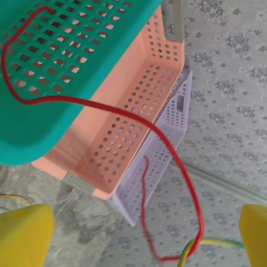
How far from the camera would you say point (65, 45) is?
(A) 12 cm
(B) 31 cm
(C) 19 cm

C

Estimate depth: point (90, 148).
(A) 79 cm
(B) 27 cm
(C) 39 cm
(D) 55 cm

C

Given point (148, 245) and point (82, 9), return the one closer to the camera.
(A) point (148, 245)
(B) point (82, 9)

B

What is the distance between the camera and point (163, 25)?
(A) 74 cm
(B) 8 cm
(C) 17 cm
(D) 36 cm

D

